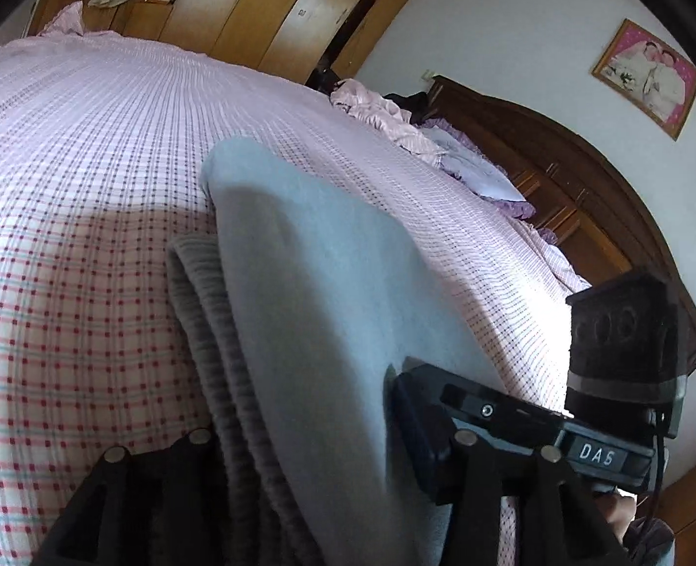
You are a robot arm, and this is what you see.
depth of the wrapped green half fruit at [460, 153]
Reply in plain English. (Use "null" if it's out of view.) null
